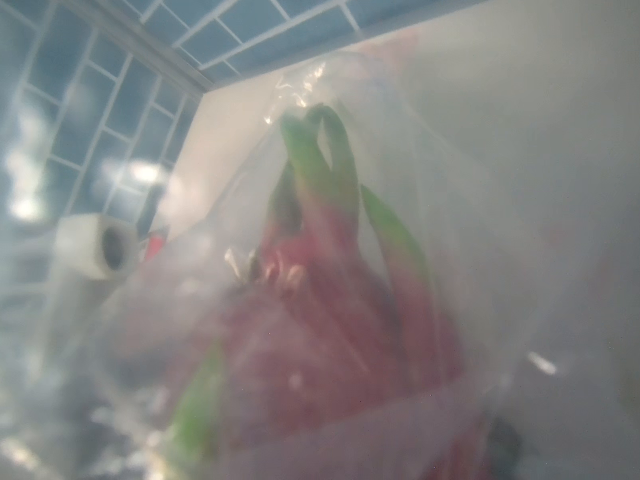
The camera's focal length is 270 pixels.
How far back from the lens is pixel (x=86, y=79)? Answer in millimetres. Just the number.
356

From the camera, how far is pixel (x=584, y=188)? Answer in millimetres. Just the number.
97

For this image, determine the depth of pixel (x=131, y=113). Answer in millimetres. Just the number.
396

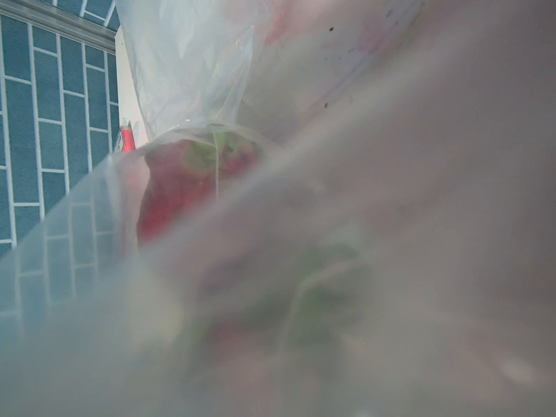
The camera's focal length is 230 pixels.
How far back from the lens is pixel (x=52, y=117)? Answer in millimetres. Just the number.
436

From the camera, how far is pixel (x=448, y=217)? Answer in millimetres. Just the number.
115

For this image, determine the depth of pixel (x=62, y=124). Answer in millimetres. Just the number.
446

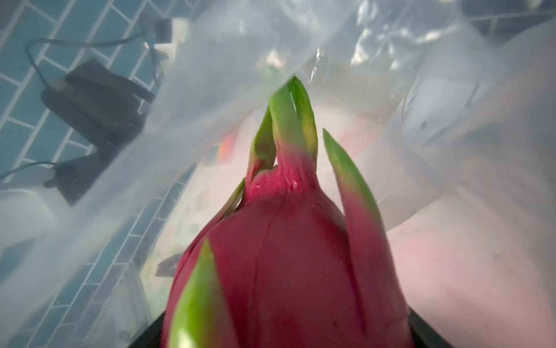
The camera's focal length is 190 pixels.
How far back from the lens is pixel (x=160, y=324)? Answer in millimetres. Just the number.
69

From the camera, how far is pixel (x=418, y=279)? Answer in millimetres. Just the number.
229

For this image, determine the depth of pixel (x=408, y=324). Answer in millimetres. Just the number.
68

